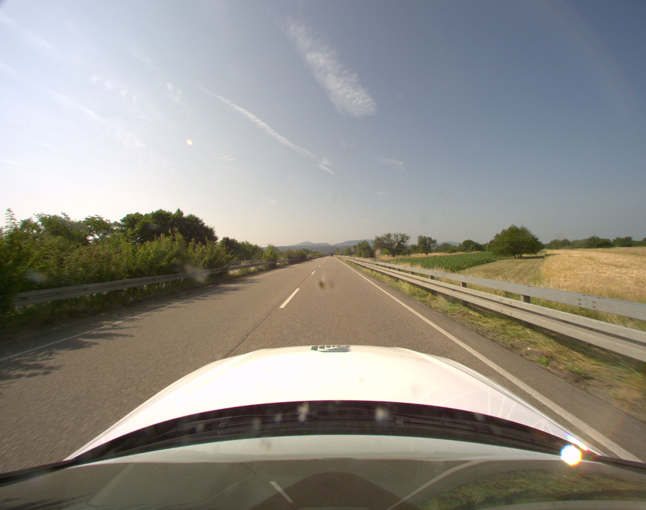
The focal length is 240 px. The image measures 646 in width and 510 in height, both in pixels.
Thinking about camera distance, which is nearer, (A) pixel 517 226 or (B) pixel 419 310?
(B) pixel 419 310

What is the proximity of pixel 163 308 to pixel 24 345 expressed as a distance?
2999mm

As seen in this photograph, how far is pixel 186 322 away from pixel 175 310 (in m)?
1.78

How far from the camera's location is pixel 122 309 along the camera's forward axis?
296 inches

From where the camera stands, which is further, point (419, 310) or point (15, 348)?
point (419, 310)

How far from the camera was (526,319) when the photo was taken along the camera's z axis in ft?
12.7

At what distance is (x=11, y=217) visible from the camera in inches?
212

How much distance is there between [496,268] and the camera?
32.2 metres

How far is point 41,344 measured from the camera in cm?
439

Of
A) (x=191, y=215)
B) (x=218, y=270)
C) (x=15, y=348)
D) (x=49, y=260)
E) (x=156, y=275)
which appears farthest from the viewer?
(x=191, y=215)

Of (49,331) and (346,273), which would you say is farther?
(346,273)

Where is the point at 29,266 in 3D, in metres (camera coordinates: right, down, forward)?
(-6.80, 0.30, 5.50)

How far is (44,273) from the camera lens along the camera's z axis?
5.59m

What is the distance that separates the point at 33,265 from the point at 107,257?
212 centimetres

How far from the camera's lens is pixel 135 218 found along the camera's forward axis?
3986cm

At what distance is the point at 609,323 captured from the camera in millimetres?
2734

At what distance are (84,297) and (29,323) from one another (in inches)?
55.1

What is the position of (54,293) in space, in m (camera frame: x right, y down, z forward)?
(-6.92, 1.00, 6.13)

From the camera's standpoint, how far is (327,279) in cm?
1446

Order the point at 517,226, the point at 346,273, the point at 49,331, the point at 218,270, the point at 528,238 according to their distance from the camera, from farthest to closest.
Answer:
the point at 517,226 → the point at 528,238 → the point at 346,273 → the point at 218,270 → the point at 49,331

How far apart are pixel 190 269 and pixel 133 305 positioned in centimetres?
412

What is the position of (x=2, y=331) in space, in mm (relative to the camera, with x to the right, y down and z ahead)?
(-6787, 1612, 5054)

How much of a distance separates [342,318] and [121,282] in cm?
753
